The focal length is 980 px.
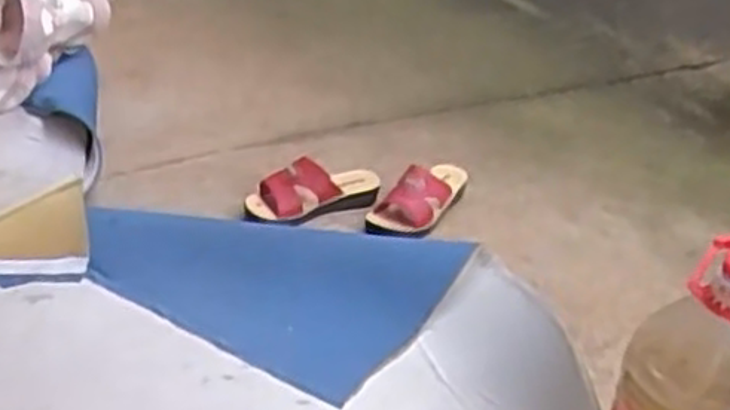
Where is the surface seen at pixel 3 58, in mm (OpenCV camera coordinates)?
(-587, -238, 1566)

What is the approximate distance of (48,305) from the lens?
1275mm

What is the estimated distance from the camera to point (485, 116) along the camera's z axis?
1841 millimetres

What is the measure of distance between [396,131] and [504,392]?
2.303ft

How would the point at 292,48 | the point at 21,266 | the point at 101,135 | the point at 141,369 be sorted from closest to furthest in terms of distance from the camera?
1. the point at 141,369
2. the point at 21,266
3. the point at 101,135
4. the point at 292,48

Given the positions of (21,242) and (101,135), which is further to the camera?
(101,135)

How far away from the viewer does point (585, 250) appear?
1522 millimetres

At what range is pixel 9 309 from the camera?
1.268 meters

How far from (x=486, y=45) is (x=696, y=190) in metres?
0.568

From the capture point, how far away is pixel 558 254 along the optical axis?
149.8cm

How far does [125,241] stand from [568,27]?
127.2 cm

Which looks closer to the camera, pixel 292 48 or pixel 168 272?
pixel 168 272

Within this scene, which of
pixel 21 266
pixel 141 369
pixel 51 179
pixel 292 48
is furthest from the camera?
pixel 292 48

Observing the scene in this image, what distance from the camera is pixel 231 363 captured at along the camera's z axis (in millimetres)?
1203

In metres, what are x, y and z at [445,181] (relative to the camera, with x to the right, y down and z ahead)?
(0.122, -0.035, 1.506)

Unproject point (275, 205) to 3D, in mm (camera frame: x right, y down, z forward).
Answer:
(-135, 1, 1476)

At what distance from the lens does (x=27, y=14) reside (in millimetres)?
1607

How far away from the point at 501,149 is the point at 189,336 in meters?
0.728

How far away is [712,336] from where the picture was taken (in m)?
0.895

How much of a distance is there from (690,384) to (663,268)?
0.627m

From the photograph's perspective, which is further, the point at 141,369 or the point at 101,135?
the point at 101,135

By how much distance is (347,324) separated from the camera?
126.7 cm

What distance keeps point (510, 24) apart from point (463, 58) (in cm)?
23.3
